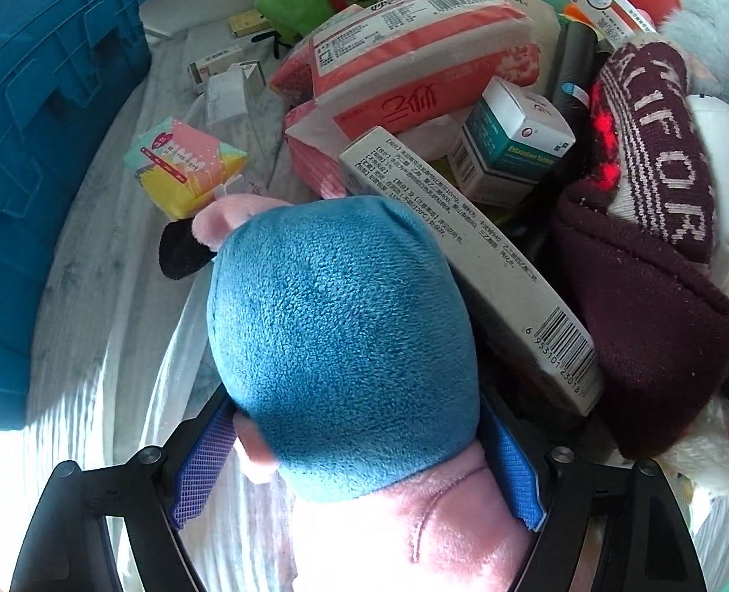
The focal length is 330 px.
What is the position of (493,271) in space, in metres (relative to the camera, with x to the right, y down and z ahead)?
(0.044, -0.008, 0.107)

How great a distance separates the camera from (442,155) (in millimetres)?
168

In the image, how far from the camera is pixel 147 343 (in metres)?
0.172

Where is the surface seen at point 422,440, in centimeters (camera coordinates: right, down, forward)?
(1.5, 3.6, 7.6)

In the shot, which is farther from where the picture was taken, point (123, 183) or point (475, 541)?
point (123, 183)

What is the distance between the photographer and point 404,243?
0.277 feet

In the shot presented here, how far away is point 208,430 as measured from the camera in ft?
0.264

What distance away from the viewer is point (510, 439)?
7.9cm

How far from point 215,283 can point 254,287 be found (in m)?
0.018

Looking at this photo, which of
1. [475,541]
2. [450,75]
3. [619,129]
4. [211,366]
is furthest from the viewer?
[211,366]

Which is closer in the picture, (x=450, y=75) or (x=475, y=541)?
(x=475, y=541)

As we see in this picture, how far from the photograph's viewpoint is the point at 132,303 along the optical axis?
17.9 centimetres

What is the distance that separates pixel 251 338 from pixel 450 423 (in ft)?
0.183

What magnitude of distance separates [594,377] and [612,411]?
0.61 inches

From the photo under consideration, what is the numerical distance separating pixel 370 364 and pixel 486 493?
0.049 metres

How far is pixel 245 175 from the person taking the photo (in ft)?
0.453

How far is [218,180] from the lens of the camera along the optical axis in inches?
5.06
